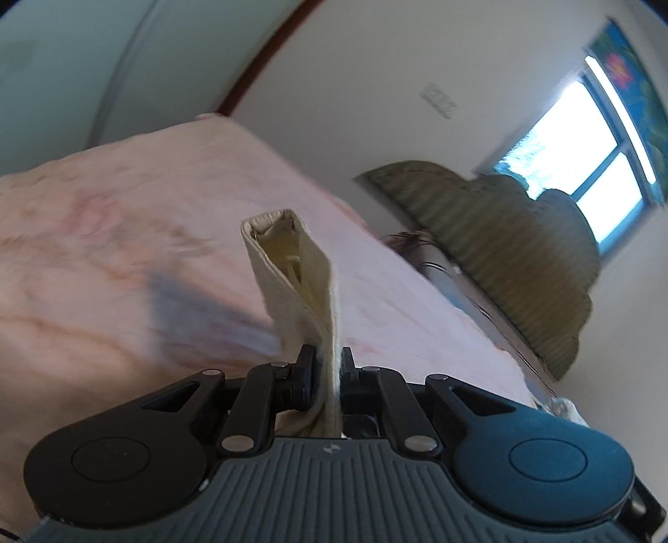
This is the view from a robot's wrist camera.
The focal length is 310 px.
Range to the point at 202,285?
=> 1.0 ft
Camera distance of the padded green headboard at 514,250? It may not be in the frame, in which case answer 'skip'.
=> 5.0 ft
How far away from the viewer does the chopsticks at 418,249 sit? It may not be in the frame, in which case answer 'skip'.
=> skip
